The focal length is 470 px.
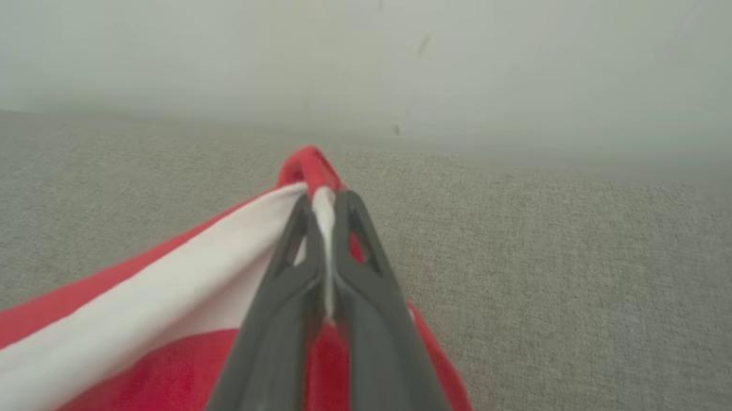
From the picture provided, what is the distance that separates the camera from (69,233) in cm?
24.8

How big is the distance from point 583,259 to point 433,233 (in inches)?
2.61

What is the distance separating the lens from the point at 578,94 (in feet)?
1.198

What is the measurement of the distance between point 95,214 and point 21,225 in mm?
46

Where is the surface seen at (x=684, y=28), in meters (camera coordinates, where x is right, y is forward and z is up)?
(0.212, 0.312, 0.118)

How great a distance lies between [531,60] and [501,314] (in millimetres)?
238

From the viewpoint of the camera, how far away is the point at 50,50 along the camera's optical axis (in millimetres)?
500

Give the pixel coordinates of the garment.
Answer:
(24, 385)

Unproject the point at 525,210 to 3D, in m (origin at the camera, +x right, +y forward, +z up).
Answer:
(0.079, 0.235, -0.002)

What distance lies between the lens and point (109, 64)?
0.490 meters

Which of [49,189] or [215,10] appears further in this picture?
[215,10]

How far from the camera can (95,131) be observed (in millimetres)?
337

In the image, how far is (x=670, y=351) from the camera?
17.2cm

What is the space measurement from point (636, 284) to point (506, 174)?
8.8cm

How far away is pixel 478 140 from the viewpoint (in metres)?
0.420

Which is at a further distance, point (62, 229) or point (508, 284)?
point (62, 229)

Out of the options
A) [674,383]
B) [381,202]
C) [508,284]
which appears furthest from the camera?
[381,202]

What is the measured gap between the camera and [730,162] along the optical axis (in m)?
0.363
